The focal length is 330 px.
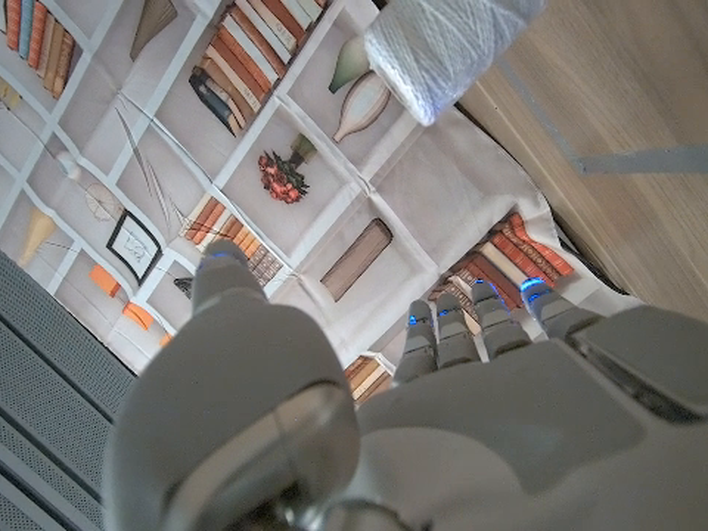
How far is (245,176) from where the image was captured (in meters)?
0.612

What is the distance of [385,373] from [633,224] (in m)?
0.457

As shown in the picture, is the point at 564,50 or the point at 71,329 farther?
the point at 71,329

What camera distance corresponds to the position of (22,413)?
113.9 centimetres

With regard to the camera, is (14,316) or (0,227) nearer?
(0,227)

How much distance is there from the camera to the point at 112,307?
2.417 feet

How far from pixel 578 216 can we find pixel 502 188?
11.4 cm

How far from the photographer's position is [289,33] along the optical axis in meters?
0.536

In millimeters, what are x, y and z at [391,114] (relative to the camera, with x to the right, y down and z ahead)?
(63, -227, 545)

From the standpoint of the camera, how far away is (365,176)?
1.891 ft

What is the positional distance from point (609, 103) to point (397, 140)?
366 mm

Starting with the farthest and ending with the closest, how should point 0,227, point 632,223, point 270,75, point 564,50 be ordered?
point 0,227, point 270,75, point 632,223, point 564,50

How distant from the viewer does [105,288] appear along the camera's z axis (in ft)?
2.390

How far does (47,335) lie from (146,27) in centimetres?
130.5

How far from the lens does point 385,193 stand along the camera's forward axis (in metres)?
0.572

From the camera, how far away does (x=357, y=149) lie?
567mm

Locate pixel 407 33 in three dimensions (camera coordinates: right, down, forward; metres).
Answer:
(0.023, -0.088, 0.139)

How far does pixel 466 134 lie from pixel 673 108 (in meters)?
0.356

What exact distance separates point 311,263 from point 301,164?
166mm

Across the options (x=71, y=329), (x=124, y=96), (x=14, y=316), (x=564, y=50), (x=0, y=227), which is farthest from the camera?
(x=71, y=329)

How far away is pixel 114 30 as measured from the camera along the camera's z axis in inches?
24.12

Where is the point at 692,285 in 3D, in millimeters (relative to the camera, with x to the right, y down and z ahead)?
(300, 16, 273)

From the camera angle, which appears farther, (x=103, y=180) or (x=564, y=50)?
(x=103, y=180)
